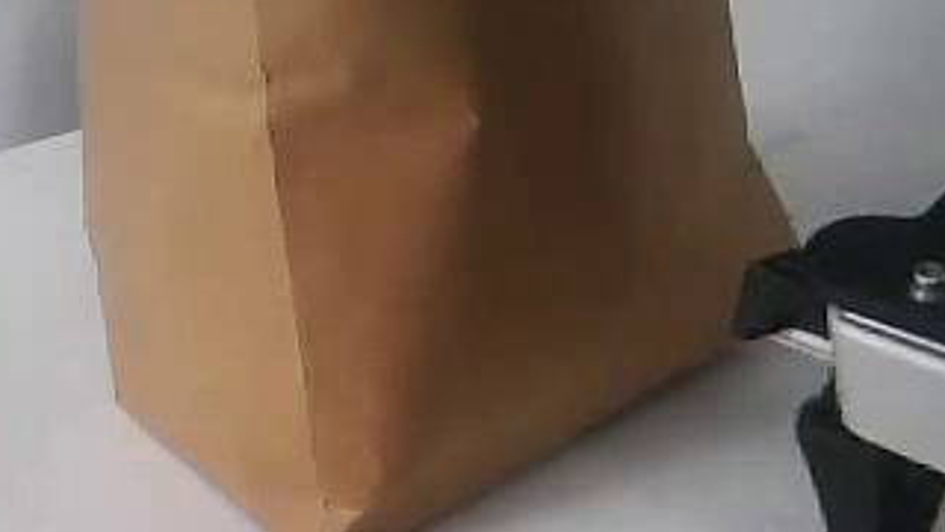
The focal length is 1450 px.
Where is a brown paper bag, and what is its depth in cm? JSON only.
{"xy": [435, 199], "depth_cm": 36.1}
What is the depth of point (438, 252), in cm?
37.0
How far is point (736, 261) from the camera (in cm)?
45.1
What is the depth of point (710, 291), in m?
0.45
